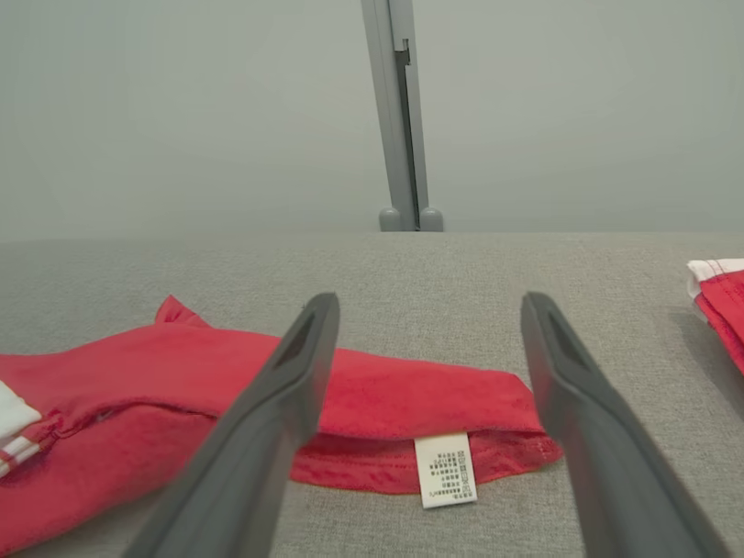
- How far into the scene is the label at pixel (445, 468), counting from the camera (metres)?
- ~0.210m
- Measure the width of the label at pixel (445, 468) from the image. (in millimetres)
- ~26mm
